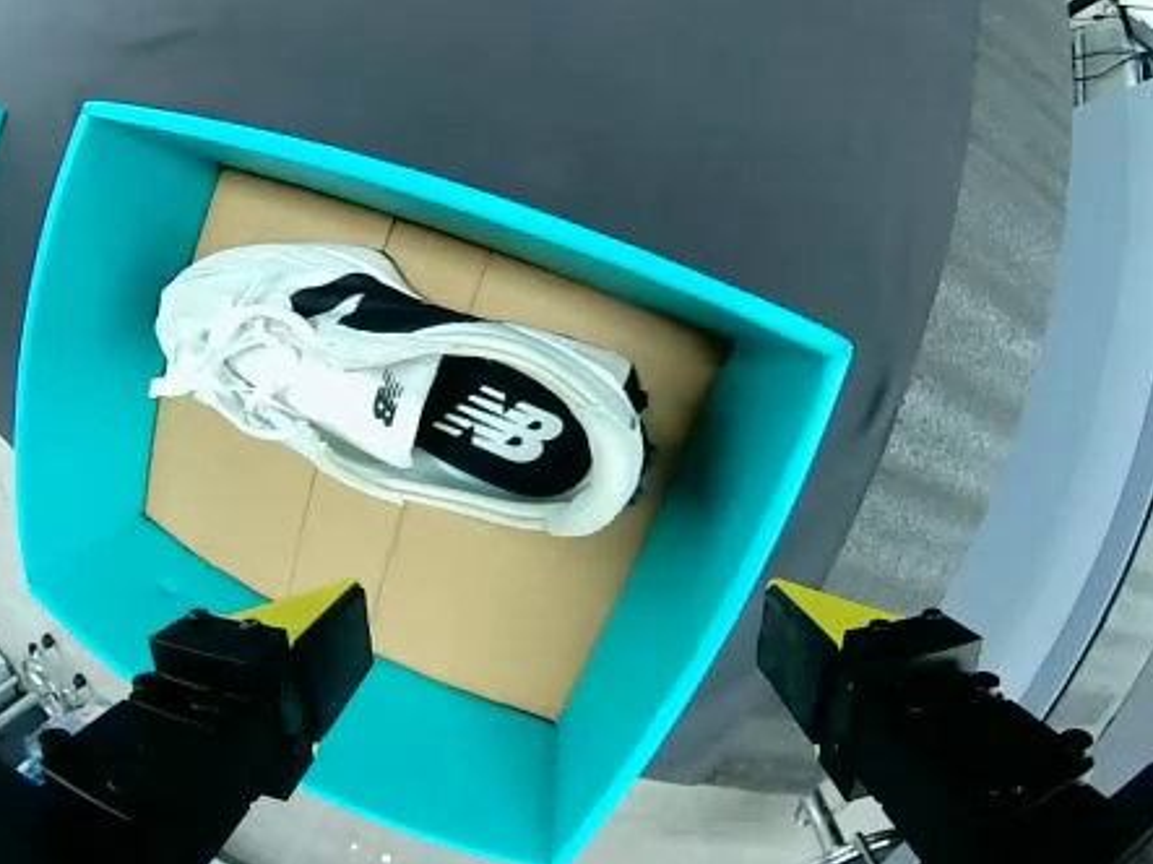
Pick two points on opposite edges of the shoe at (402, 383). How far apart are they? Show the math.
True span ≈ 8.6 cm
Opposite edges: (358, 487), (437, 305)
Span in the image = √((437 - 358)² + (487 - 305)²) = 198 px
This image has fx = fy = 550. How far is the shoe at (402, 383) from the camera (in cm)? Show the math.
Depth = focal length × true span / span in the image = 550 × 8.6 / 198 = 23.9 cm
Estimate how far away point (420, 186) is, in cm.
17.2
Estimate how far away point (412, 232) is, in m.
0.30
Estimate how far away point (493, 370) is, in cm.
26.6
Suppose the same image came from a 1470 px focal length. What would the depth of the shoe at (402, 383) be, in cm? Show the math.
Depth = focal length × true span / span in the image = 1470 × 8.6 / 198 = 63.8 cm
